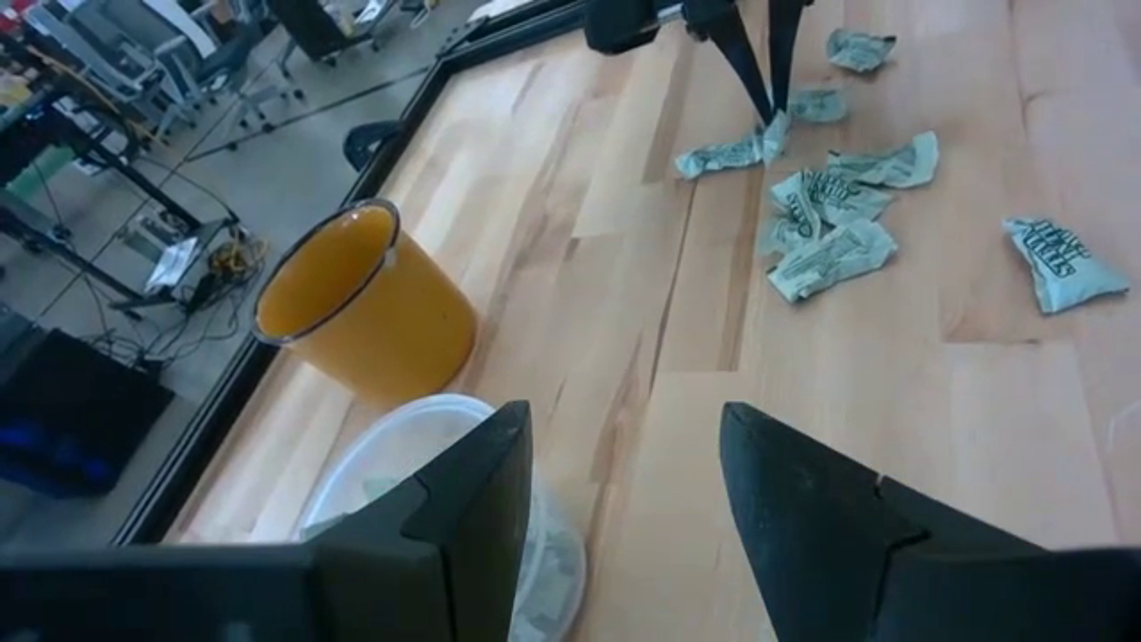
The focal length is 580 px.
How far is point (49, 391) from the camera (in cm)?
207.0
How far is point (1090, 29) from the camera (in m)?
0.308
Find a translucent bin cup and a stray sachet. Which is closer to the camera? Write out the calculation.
Translucent bin cup: pixel (414, 434), depth ≈ 25.3 cm
Stray sachet: pixel (853, 250), depth ≈ 28.7 cm
Compare the depths: 25.3 < 28.7
Answer: translucent bin cup
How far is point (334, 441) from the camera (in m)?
0.394
